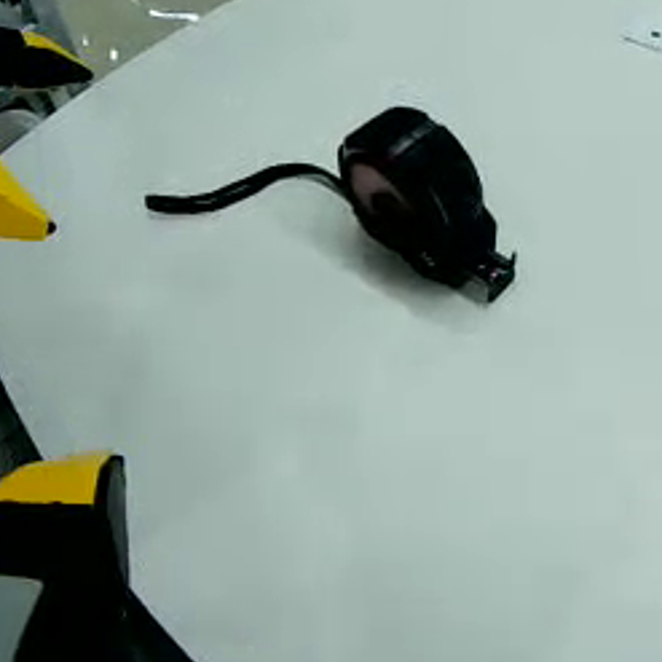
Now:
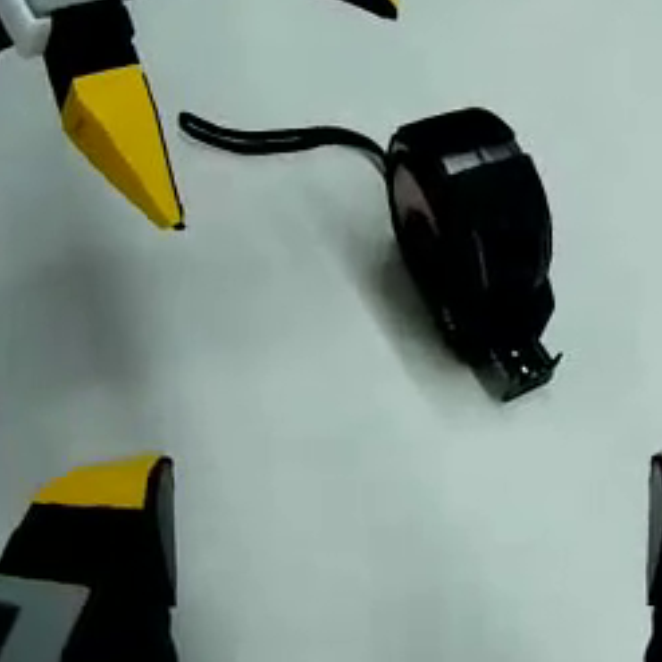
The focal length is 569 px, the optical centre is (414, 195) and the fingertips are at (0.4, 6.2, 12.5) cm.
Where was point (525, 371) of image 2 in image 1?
[495, 275]
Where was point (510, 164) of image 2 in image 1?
[433, 135]
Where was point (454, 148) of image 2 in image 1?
[393, 137]
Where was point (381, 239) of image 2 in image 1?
[349, 228]
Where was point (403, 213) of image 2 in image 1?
[366, 199]
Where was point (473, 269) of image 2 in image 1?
[436, 214]
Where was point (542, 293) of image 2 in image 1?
[483, 219]
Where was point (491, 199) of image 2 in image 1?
[430, 163]
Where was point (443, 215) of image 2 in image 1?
[403, 186]
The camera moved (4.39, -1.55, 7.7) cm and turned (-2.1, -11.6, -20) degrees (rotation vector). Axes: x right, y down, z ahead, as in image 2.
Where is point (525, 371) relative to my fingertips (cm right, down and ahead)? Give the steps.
Same point in image 1: (495, 275)
Lens distortion: too large to triangulate
Depth by eye ≈ 22.0 cm
Right of the camera ≈ 4.5 cm
Down from the camera ≈ 7.1 cm
Offset = (right, down, depth) − fingertips = (4.5, 7.1, 22.0) − (0.4, 6.2, 12.5) = (4.1, 0.9, 9.5) cm
Between the fingers? no
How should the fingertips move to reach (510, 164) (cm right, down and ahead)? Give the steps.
Same point in image 1: (433, 135)
Lens distortion: small
Corrected for the turn = (433, 135) rotated by (2.1, 11.6, 20) degrees = (573, 143)
Disparity in x = 573 − 510 = 63 px
Pixels from centre = 573 − 414 = 159 px
Depth = (focal length × move right − pixels from centre × move ahead) ÷ disparity = (569 × 4.39 − 159 × 7.7) ÷ 63 = (2497.91 − 1224.3) ÷ 63 = 1273.61 ÷ 63 = 20.2 cm
Right of the camera = (x − centre x) × depth ÷ focal length = (510 − 414) × 20.2 ÷ 569 = 3.4 cm
Down from the camera = (y − centre y) × depth ÷ focal length = (164 − 195) × 20.2 ÷ 569 = -1.1 cm
Offset = (right, down, depth) − fingertips = (3.4, -1.1, 20.2) − (0.4, 6.2, 12.5) = (3.0, -7.3, 7.7) cm
Between the fingers? no
